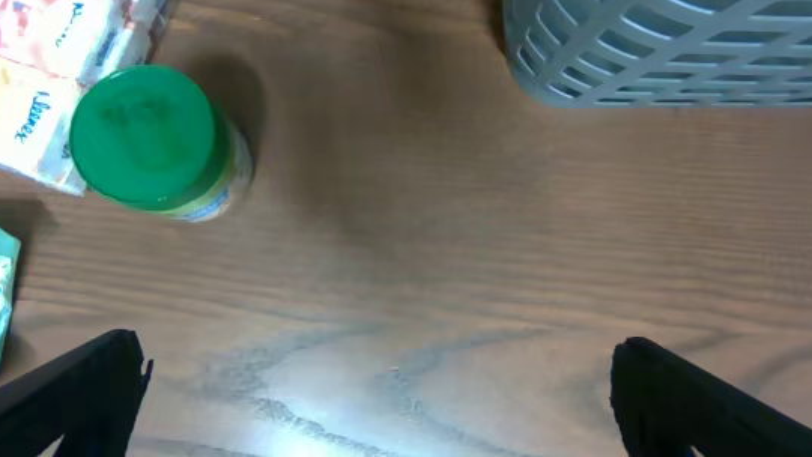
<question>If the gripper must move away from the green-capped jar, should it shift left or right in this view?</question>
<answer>right</answer>
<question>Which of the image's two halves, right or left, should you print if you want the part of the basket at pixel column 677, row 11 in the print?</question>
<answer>right</answer>
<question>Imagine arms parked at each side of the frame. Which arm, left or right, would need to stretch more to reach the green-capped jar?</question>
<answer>right</answer>
